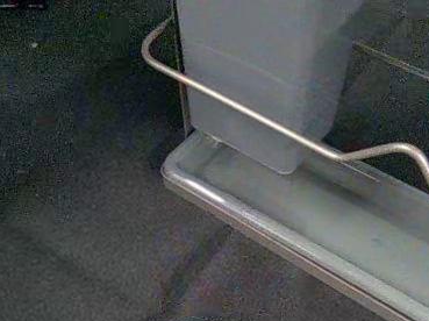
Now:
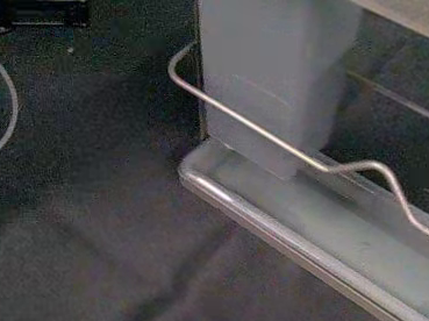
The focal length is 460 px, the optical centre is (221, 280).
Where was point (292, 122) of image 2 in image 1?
[291, 105]
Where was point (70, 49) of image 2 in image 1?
[33, 43]
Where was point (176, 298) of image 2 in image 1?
[166, 317]
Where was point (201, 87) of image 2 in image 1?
[182, 70]
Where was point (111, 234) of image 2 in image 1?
[87, 247]
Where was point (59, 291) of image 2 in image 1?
[31, 317]
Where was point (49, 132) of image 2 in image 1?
[11, 135]
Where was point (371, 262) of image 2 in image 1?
[386, 262]
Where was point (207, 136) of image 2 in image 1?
[192, 130]
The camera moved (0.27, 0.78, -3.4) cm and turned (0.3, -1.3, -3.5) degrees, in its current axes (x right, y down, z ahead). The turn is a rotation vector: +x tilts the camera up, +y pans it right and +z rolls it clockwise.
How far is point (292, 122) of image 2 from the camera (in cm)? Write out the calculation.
In image 1: (291, 105)
Lens distortion: small
Corrected for the turn = (291, 105) rotated by (-0.3, 1.3, 3.5) degrees = (312, 112)
Parallax in x = 312 - 292 = 20 px
Pixels from centre = 312 - 221 = 91 px
Depth = (focal length * move right - pixels from centre * move ahead) / parallax = (460 * 0.27 - 91 * (-3.4)) / 20 = (124.2 - (-309.4)) / 20 = 433.6 / 20 = 21.7 cm
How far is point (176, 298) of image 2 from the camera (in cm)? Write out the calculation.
In image 1: (166, 317)
Lens distortion: small
Corrected for the turn = (166, 317) rotated by (-0.3, 1.3, 3.5) degrees = (174, 316)
Parallax in y = 316 - 298 = 18 px
Pixels from centre = 316 - 280 = 36 px
Depth = (focal length * move down - pixels from centre * move ahead) / parallax = (460 * 0.78 - 36 * (-3.4)) / 18 = (358.8 - (-122.4)) / 18 = 481.2 / 18 = 26.7 cm
